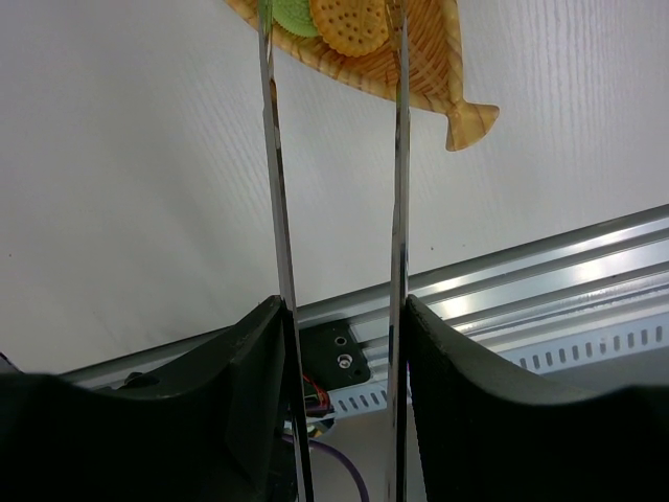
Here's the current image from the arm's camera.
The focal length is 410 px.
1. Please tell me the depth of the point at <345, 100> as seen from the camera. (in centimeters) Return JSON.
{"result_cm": 26.1}
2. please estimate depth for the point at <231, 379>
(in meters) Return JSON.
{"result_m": 0.080}
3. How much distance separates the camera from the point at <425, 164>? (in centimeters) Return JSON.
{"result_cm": 27.9}
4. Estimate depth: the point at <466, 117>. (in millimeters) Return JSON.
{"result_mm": 210}
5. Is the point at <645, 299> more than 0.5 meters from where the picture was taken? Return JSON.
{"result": false}
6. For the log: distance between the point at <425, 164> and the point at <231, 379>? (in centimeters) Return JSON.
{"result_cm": 23.1}
